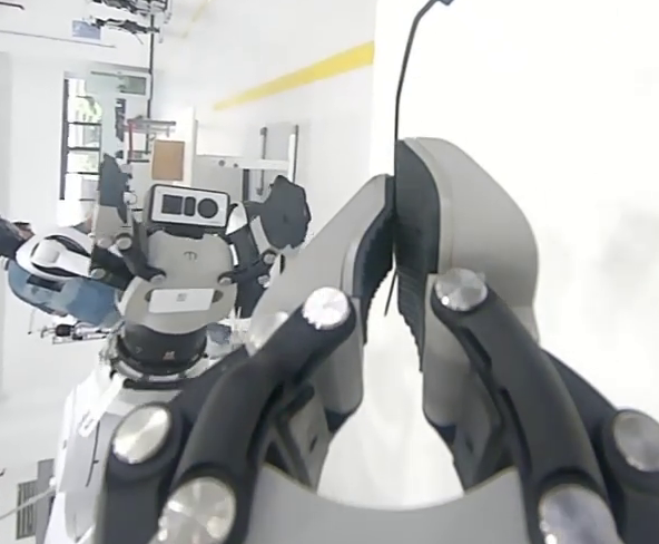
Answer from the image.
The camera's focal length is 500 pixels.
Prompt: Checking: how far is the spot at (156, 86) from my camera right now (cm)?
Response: 603.8 cm

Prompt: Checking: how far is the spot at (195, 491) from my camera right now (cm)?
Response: 6.9 cm

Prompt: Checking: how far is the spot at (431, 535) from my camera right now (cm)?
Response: 6.6 cm

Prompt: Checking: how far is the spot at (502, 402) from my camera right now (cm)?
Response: 7.5 cm

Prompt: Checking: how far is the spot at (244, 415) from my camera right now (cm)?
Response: 7.7 cm

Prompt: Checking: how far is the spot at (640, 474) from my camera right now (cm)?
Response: 6.5 cm

